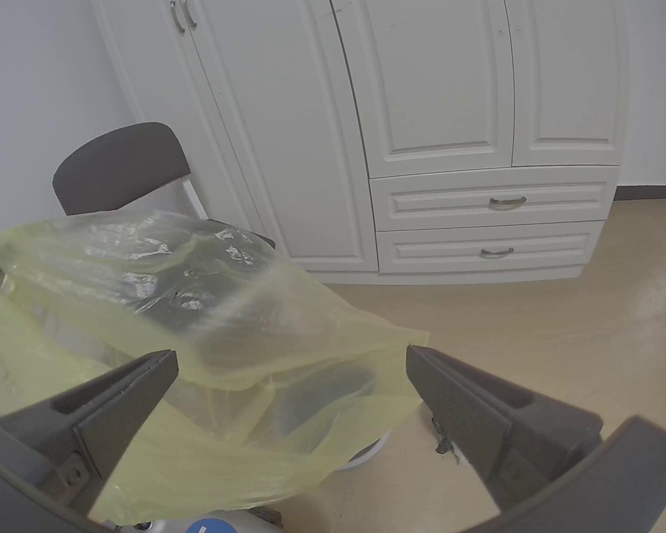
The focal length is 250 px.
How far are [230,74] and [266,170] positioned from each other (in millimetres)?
307

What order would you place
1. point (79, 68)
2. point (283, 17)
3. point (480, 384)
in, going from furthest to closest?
1. point (79, 68)
2. point (283, 17)
3. point (480, 384)

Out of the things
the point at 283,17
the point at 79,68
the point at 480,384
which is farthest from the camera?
the point at 79,68

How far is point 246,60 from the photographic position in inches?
19.35

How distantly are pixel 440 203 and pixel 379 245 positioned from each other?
242mm

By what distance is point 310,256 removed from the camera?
0.943 m

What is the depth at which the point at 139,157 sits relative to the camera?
51.4cm

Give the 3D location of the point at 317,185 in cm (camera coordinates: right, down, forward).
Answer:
(-4.3, -24.4, 73.0)

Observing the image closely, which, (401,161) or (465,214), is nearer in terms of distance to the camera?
(401,161)

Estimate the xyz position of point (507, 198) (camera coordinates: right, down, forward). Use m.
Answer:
(0.505, -0.173, 0.639)

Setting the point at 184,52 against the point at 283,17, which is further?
the point at 184,52

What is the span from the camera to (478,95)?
0.479 metres

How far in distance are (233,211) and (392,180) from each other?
57.2 cm

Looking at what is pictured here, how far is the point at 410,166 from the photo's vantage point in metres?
0.636

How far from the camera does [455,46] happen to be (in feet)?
1.356

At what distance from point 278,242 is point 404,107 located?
622 mm

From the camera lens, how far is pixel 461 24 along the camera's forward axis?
14.70 inches

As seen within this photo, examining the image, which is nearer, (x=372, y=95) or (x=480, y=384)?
(x=480, y=384)

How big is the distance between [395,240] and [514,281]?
1.591 feet

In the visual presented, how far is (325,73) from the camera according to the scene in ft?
1.648

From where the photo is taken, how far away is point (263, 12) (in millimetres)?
400

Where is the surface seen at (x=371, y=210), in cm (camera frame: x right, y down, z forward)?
(12.1, -16.7, 75.7)

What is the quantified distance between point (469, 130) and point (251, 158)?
624 millimetres
